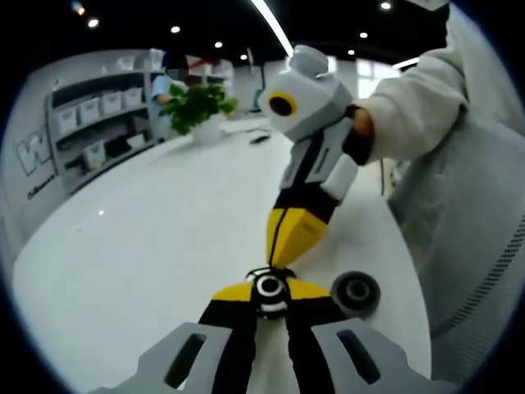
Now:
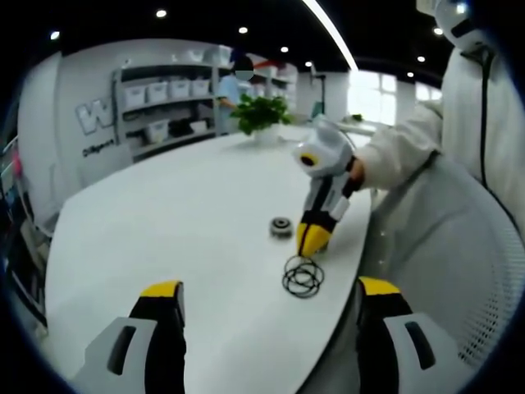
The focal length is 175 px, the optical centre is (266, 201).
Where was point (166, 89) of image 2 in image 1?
[97, 105]
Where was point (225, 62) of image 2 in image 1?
[157, 67]
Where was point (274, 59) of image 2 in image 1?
[208, 57]
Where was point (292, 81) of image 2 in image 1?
[228, 77]
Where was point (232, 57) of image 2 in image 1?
[164, 61]
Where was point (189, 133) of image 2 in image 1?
[128, 150]
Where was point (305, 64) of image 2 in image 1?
[241, 57]
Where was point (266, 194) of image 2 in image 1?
[218, 212]
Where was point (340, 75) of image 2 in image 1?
[278, 63]
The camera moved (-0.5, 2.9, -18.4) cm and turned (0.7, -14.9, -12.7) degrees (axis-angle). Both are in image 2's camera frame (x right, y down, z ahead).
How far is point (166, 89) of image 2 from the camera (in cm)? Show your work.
Same point in image 1: (97, 105)
Lens distortion: too large to triangulate
Depth: about 158.7 cm
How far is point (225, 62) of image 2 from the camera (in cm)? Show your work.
Same point in image 1: (157, 67)
Lens distortion: too large to triangulate
Depth: about 211.4 cm
